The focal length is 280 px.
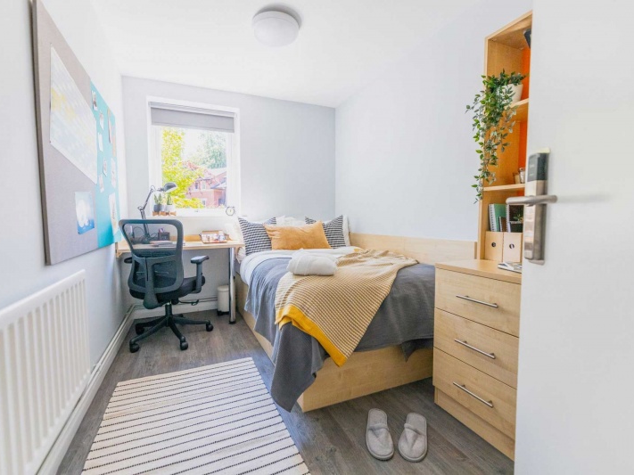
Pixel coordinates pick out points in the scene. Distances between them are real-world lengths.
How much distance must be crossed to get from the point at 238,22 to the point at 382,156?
62.8 inches

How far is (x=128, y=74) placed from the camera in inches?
103

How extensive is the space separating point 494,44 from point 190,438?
8.03 ft

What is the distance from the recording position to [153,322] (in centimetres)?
229

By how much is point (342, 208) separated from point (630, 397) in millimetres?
3034

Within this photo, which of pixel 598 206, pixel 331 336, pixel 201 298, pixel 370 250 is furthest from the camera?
pixel 201 298

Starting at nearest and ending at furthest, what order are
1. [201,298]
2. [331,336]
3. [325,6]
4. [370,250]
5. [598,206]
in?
[598,206] < [331,336] < [325,6] < [370,250] < [201,298]

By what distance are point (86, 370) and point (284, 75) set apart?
270 cm

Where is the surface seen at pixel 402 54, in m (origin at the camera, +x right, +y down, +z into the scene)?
(0.71, -1.54, 2.43)

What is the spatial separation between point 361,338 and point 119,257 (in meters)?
2.20

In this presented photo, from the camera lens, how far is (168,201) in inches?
113

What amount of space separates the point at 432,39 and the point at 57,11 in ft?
7.53

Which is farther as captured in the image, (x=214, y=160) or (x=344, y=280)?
(x=214, y=160)

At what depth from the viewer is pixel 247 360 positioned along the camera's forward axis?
6.37ft

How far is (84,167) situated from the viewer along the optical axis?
1.41 meters

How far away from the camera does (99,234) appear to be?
5.47 ft

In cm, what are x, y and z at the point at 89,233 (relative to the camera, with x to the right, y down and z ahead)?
(-124, -2, 148)

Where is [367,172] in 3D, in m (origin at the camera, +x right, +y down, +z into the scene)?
(0.52, -0.68, 2.99)

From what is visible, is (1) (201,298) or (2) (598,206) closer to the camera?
(2) (598,206)

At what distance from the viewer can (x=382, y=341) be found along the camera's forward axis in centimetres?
148

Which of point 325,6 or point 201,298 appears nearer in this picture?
point 325,6

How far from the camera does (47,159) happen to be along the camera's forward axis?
3.41 ft

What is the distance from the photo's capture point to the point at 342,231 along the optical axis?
2.98 meters
